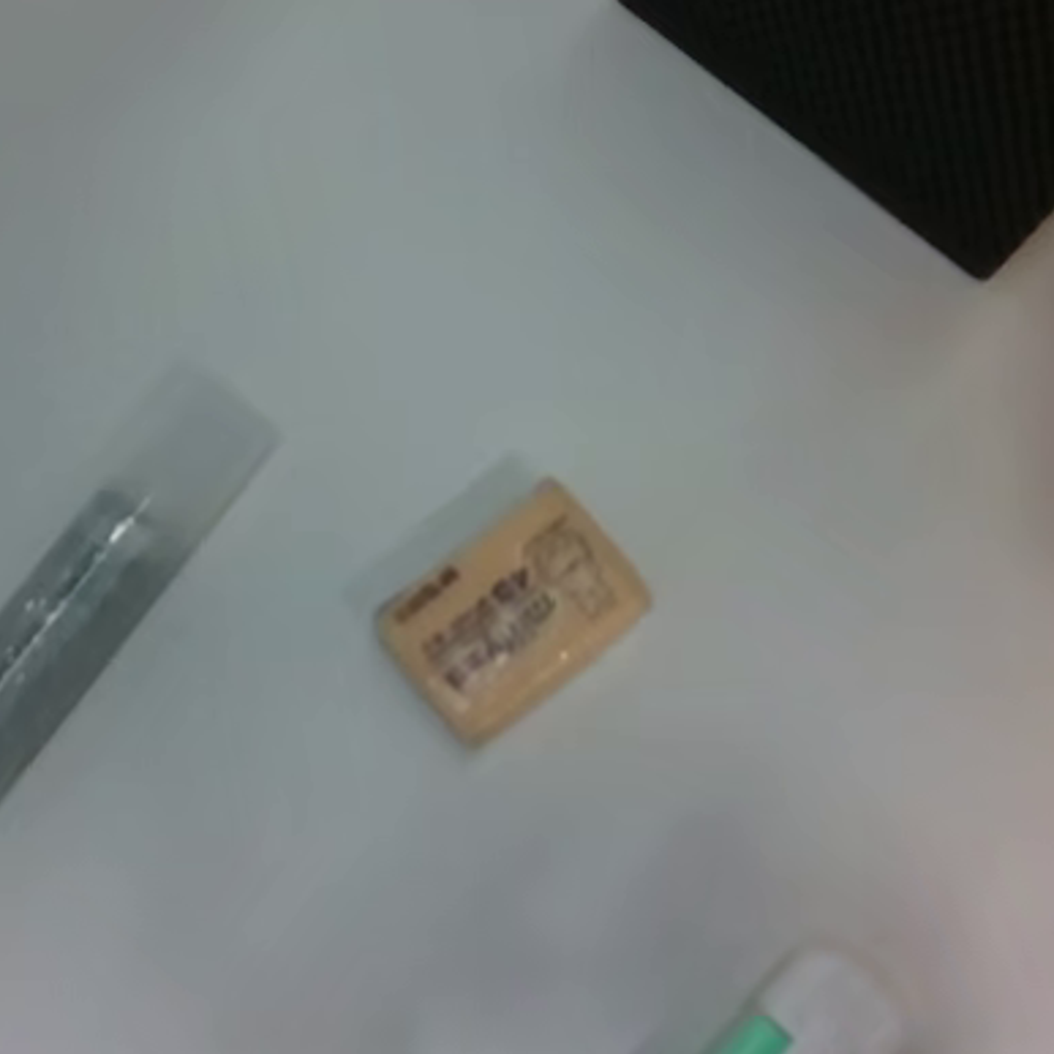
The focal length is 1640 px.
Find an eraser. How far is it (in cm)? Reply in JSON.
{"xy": [518, 611], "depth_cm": 21.8}
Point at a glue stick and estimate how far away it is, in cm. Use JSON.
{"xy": [823, 1036], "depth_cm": 20.8}
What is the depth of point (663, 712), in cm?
22.2
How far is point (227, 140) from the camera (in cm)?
24.7
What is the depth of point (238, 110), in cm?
24.9
